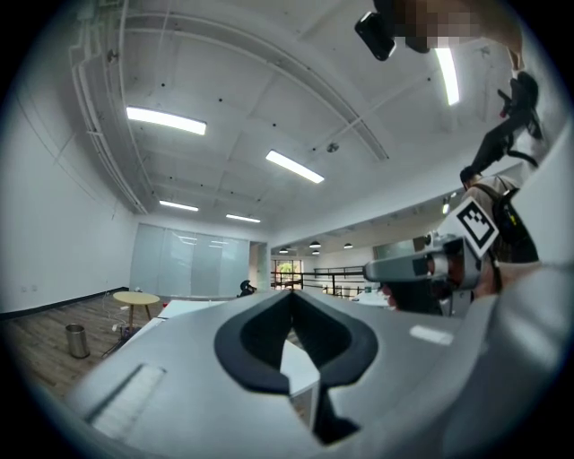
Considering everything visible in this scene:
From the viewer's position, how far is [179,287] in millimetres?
3151

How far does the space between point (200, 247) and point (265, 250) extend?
2434 mm

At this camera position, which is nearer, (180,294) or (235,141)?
(235,141)

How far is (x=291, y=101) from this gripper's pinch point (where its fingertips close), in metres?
2.48

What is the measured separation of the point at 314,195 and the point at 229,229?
315.9 centimetres

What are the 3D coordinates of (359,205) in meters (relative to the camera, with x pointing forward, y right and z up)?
(2.852, 1.631, 0.424)

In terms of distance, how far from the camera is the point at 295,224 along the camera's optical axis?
14.604ft

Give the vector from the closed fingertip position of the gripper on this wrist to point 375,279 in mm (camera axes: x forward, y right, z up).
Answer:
(34, 101, -15)

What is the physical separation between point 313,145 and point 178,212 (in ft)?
14.73

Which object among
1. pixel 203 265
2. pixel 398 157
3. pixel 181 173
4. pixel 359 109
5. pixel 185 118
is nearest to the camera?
pixel 185 118

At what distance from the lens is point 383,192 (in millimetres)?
2440

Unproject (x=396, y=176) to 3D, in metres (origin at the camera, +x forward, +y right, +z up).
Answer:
(2.207, 2.205, 0.974)

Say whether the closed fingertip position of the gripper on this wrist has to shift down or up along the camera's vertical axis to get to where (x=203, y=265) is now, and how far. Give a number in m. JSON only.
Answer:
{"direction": "down", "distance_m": 1.264}

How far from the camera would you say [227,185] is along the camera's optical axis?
3588 mm

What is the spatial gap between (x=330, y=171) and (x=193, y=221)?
14.480 ft

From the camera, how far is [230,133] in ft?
6.95

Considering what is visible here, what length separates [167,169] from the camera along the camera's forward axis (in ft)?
8.67

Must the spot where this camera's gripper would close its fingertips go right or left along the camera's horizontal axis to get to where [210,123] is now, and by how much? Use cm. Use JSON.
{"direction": "left", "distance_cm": 135.5}

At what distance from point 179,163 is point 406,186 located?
16.215 ft

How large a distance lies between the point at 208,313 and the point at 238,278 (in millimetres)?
4884

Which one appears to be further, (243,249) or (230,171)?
(243,249)

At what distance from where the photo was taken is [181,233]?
366.0 centimetres

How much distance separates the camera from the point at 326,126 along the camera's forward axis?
205.4cm

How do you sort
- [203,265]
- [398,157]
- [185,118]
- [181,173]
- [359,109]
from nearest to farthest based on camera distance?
[185,118] < [359,109] < [398,157] < [181,173] < [203,265]

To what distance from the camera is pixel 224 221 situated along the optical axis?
4.62 m

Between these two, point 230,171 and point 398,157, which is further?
point 230,171

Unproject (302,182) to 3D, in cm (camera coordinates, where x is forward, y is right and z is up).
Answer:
(356.6, 41.3, 114.2)
